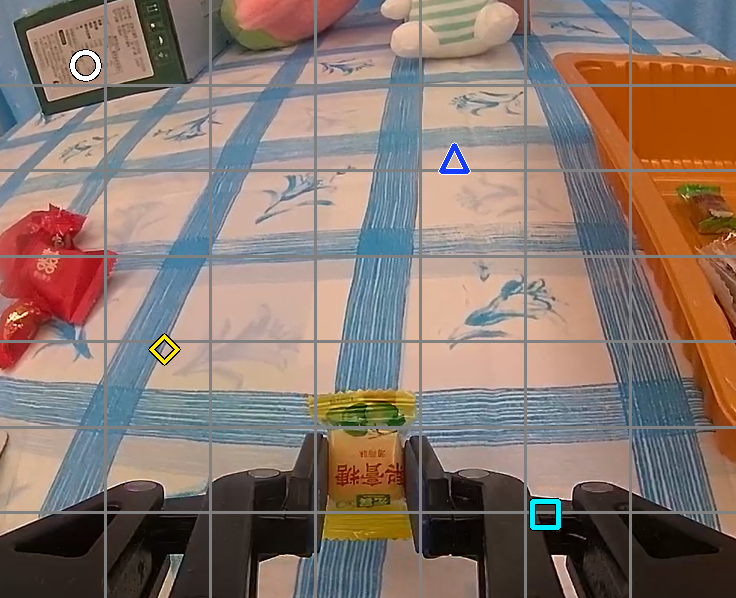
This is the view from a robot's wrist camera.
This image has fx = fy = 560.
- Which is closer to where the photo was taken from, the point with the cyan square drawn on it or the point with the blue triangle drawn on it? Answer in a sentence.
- It looks like the point with the cyan square drawn on it is nearer.
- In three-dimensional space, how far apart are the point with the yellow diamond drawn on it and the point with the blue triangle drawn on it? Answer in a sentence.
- That's roughly 208mm.
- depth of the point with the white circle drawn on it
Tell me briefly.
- Estimated at 524mm.
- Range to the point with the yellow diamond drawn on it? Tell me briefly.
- Close to 258mm.
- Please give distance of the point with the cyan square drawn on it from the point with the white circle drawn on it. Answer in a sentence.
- It's about 623mm.
